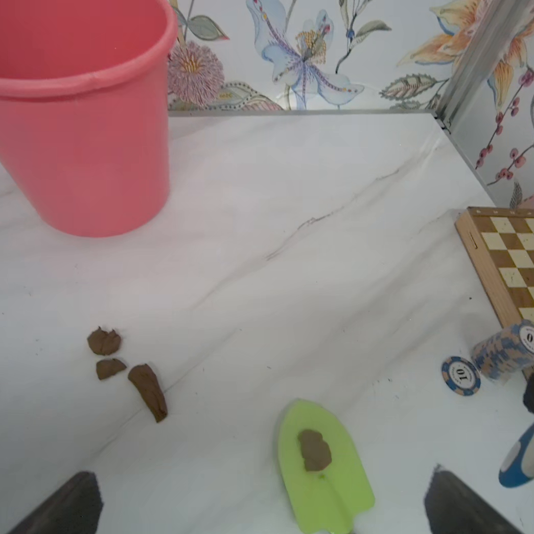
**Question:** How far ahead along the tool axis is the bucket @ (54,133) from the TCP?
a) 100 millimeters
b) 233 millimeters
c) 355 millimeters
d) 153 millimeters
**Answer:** b) 233 millimeters

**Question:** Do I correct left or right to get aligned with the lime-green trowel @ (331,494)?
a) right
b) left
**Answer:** a) right

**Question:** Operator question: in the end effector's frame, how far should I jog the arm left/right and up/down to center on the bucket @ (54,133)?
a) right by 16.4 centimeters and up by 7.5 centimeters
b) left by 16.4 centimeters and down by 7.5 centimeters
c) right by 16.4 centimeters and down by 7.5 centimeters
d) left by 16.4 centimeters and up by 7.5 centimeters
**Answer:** d) left by 16.4 centimeters and up by 7.5 centimeters

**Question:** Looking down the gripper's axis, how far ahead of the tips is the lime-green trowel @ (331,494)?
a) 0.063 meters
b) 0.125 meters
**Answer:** b) 0.125 meters

